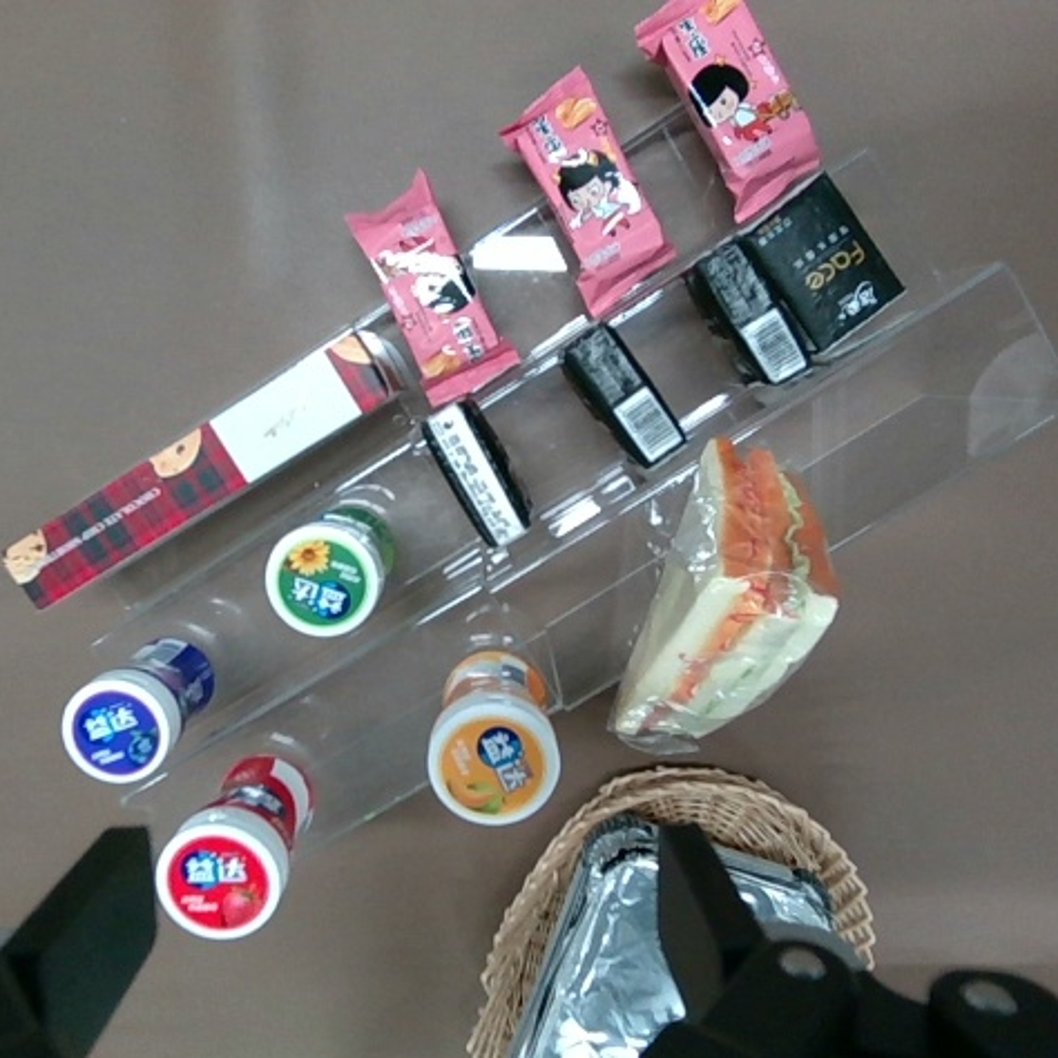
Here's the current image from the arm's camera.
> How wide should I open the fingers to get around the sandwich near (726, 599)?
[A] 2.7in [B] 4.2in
[A] 2.7in
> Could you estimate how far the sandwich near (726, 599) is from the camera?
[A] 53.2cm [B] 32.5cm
[B] 32.5cm
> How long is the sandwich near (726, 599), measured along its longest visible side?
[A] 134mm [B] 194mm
[A] 134mm
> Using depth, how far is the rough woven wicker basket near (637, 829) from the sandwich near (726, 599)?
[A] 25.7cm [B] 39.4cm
[A] 25.7cm
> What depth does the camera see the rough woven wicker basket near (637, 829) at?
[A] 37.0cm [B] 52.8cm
[B] 52.8cm
